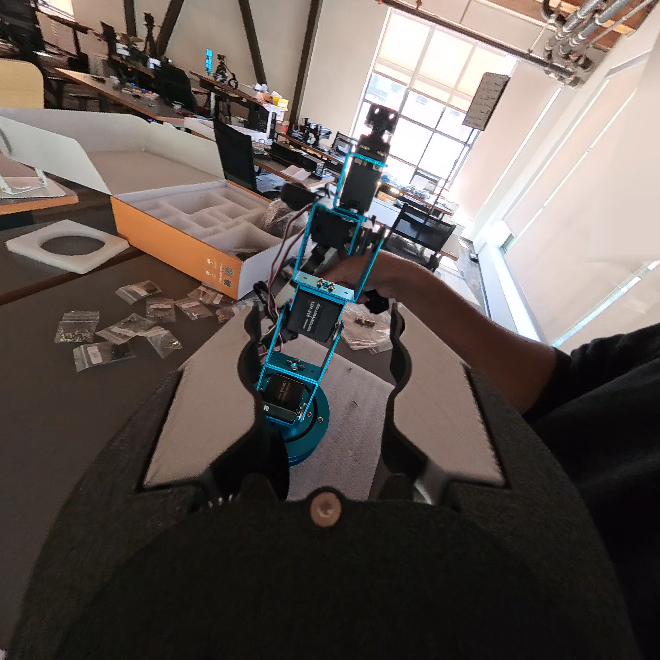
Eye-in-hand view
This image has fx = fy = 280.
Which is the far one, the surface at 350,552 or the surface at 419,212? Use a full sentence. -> Of the surface at 350,552 and the surface at 419,212, the camera is farther from the surface at 419,212.
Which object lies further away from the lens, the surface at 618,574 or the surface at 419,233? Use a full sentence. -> Out of the surface at 618,574 and the surface at 419,233, the one further from the camera is the surface at 419,233.
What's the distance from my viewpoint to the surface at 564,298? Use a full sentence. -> As far as I can tell, the surface at 564,298 is 2.36 m from the camera.
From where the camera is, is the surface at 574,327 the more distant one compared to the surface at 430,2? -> no
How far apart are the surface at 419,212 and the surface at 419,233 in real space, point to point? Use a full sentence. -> The distance separating the surface at 419,212 and the surface at 419,233 is roughly 0.21 m.
